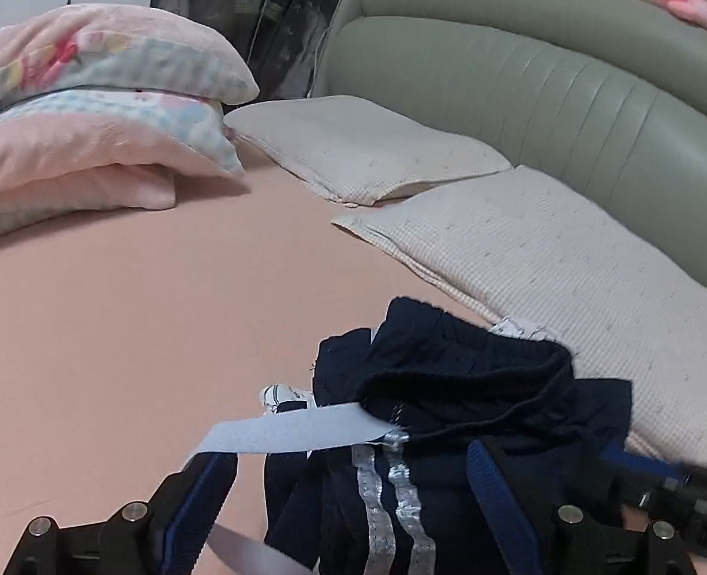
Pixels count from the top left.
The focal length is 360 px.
Input: The grey-green headboard at (x=561, y=85) and pixel (x=480, y=389): which is further from the camera?
Output: That's the grey-green headboard at (x=561, y=85).
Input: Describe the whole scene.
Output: A bed with a pink sheet stands against a padded grey-green headboard, with pale pillows beside the headboard and a stack of pink and flowered pillows at the left. Dark navy clothing with silvery stripes lies on the bed in front, next to a pale strap. Black and blue gripper parts show at the bottom of the view.
Input: Compute the norm of the vector from pixel (x=274, y=241) to the pink bed sheet at (x=60, y=362).
Output: Looks like 26.9 cm.
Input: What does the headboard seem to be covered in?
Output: Leather or imitation leather
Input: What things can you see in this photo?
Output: There is a bed with a pink sheet, a grey-green headboard, several pillows, some dark navy clothing with silvery stripes, a pale strap, and parts of a gripper.
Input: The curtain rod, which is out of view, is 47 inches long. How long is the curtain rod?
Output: 47 inches
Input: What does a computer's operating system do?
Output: It manages the computer's hardware and lets other programs run on it.
